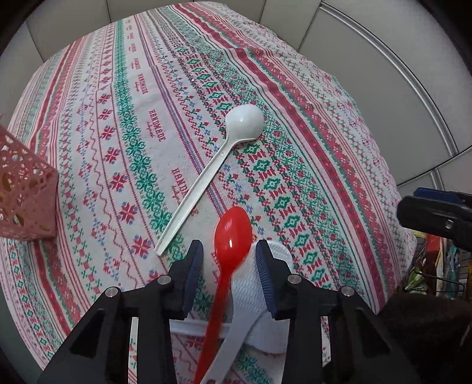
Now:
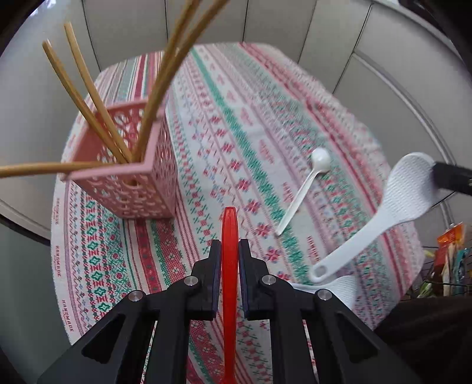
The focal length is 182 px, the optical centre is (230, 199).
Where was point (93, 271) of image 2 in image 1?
[22, 294]
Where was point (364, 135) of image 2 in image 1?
[328, 85]
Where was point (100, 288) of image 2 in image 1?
[29, 310]
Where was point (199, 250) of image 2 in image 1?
[78, 273]
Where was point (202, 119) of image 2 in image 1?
[91, 102]
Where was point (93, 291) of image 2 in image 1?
[27, 313]
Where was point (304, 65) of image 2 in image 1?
[266, 23]
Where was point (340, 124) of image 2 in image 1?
[288, 72]
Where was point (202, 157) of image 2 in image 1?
[80, 153]
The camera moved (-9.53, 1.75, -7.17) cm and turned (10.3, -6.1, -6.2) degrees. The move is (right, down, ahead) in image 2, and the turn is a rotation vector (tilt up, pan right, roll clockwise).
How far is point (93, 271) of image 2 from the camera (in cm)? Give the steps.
Same point in image 1: (22, 294)
Lens distortion: too large to triangulate
Depth by eye ≈ 15.1 cm
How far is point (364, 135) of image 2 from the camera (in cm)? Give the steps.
Same point in image 1: (328, 85)
Lens distortion: too large to triangulate
Depth by eye ≈ 28.8 cm
